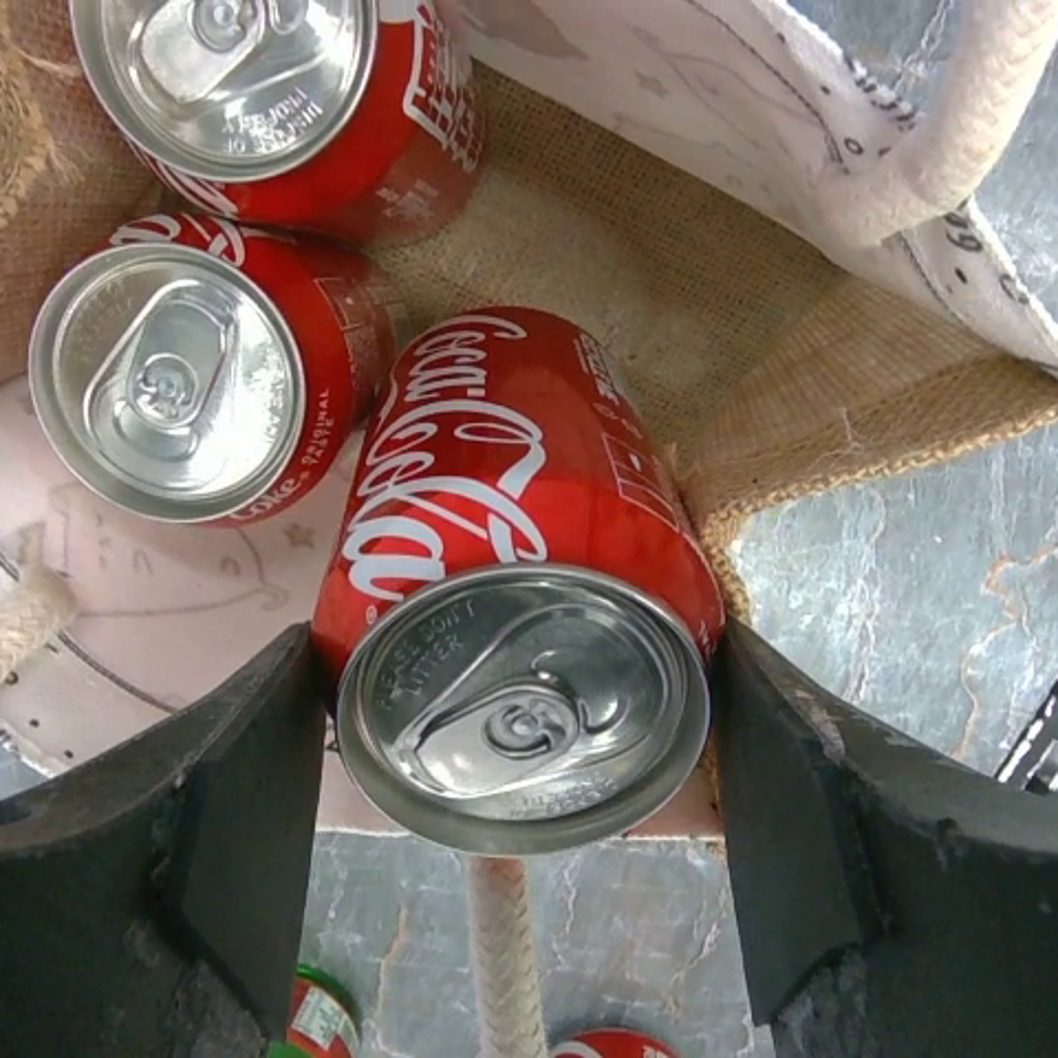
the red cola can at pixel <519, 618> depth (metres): 0.115
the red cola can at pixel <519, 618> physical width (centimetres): 5.7
